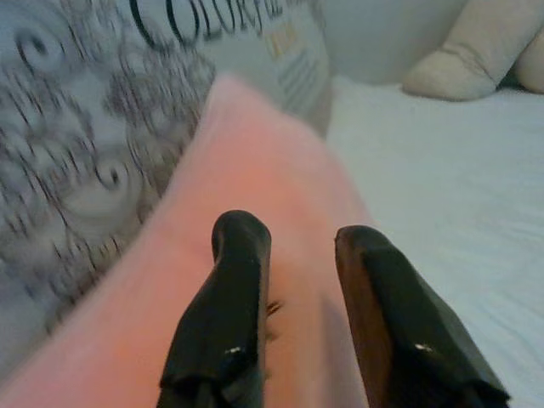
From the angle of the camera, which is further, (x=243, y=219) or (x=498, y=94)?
(x=498, y=94)

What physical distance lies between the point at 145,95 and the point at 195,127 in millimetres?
56

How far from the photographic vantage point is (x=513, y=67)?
93.5cm

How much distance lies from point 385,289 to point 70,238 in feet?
0.56

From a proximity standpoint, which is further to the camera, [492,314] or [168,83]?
[492,314]

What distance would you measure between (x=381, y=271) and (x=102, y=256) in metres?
0.18

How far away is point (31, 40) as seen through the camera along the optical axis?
6.90 inches

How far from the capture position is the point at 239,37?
0.39 m

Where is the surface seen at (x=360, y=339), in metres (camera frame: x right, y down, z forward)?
(0.019, 0.030, 0.077)

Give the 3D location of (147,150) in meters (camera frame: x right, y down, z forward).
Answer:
(-0.089, -0.038, 0.241)

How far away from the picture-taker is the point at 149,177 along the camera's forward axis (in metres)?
0.24

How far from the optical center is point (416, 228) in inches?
18.74

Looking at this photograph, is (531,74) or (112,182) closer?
(112,182)

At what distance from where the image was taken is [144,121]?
0.792 ft

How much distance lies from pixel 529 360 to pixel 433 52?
90.4cm

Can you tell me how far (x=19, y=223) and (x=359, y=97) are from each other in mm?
920

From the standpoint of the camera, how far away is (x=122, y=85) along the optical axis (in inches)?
8.94

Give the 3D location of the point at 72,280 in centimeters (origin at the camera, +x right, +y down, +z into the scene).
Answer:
(-10.6, 4.0, 18.1)

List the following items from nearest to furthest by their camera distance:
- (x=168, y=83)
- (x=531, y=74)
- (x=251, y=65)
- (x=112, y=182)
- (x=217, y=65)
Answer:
1. (x=112, y=182)
2. (x=168, y=83)
3. (x=217, y=65)
4. (x=251, y=65)
5. (x=531, y=74)

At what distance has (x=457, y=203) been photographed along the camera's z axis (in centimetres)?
52.2

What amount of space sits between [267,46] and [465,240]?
0.37 meters

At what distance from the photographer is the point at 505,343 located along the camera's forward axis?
326mm

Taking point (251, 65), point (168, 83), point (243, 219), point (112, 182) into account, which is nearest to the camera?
point (243, 219)
